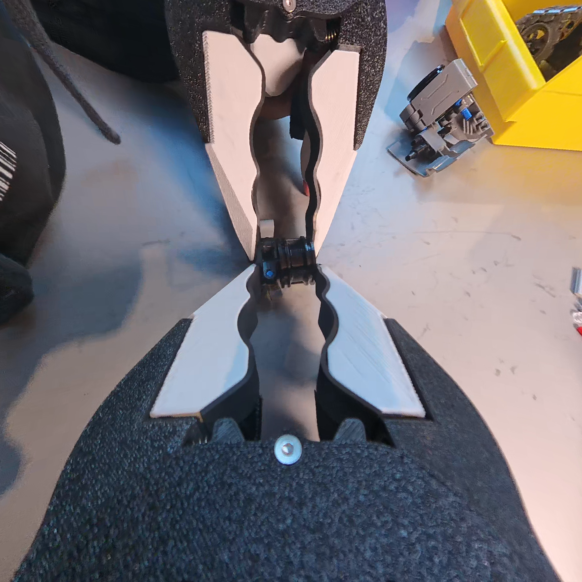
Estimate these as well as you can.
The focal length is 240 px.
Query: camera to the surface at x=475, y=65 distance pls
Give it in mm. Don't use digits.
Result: two hundred thirty-eight millimetres
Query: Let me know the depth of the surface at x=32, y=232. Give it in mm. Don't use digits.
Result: one hundred forty-six millimetres
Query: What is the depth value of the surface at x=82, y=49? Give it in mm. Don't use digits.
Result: one hundred ninety-three millimetres
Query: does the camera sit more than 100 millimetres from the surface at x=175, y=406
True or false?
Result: false
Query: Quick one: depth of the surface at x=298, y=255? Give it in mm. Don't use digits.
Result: one hundred thirty-seven millimetres
